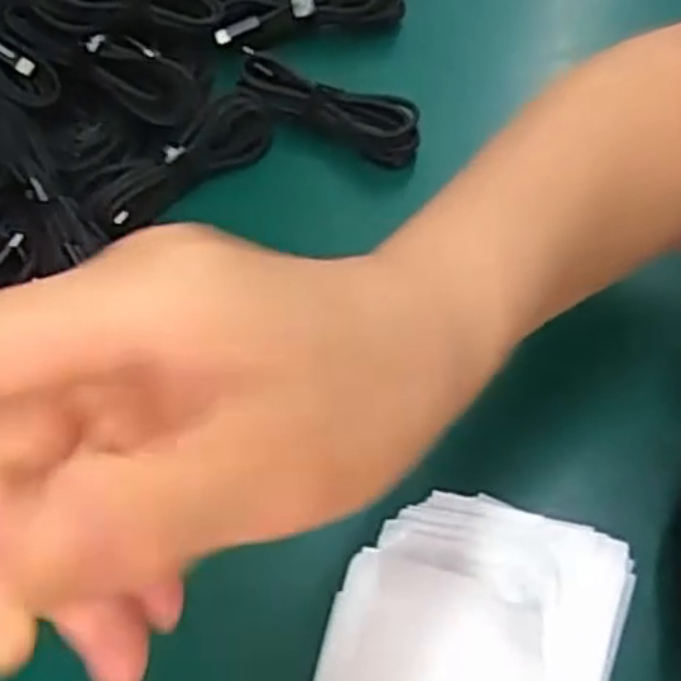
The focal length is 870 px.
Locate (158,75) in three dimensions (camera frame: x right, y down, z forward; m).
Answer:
(-0.095, -0.139, 0.454)

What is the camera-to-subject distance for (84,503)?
5.46 inches

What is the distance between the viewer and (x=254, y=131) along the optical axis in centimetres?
47.2

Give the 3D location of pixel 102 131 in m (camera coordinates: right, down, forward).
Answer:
(-0.125, -0.110, 0.456)

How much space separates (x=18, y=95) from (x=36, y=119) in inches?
0.64

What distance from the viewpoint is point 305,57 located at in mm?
522

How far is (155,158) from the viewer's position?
1.489ft

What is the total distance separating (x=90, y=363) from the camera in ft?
0.501

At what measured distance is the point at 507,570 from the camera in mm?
354

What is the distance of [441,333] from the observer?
195mm

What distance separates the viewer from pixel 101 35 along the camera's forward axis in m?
0.448

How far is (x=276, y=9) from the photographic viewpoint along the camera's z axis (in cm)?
50.2

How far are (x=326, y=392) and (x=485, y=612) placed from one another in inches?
8.44

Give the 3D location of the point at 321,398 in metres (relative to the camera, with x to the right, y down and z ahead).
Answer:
(-0.003, 0.011, 0.160)

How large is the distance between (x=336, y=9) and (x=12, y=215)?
0.721ft
